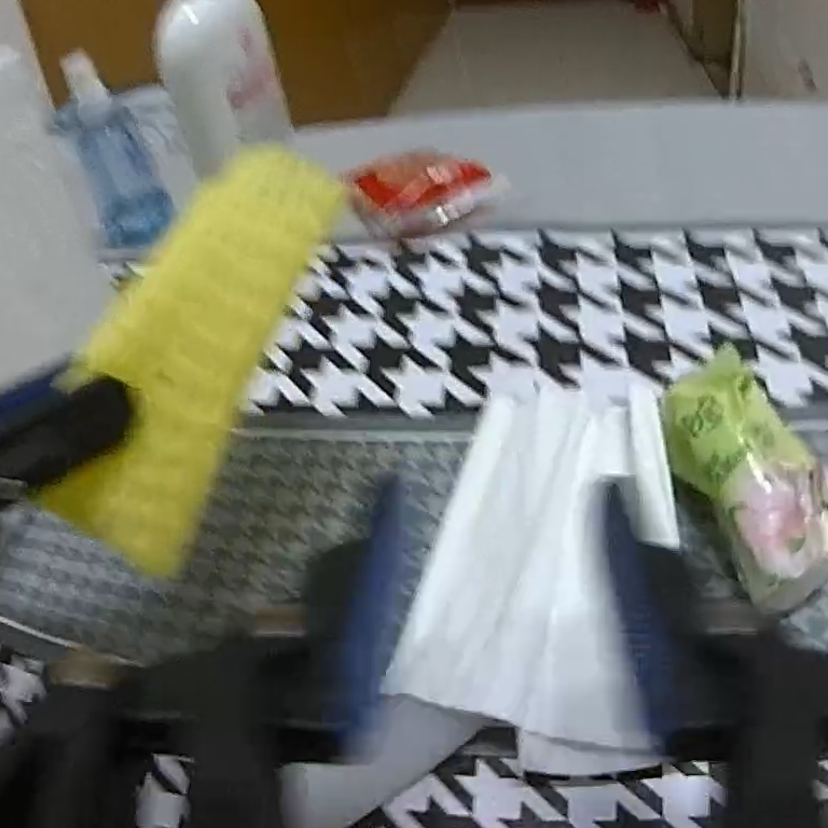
What is the distance between the camera and the yellow waffle sponge at column 189, row 331?
1: 3.7cm 2: 14.7cm 3: 29.3cm 4: 7.4cm
Answer: 2
longest dimension the small red packet at column 404, row 194
1: 7.4cm 2: 3.4cm
Answer: 1
Roughly how far is the small red packet at column 404, row 194 from the yellow waffle sponge at column 189, row 331 in the actual scene?
1: 34.4cm 2: 20.2cm
Answer: 2
Tell me how far into the scene the small red packet at column 404, row 194 sits, measured from the camera.
1: 33.5cm 2: 52.8cm
Answer: 1
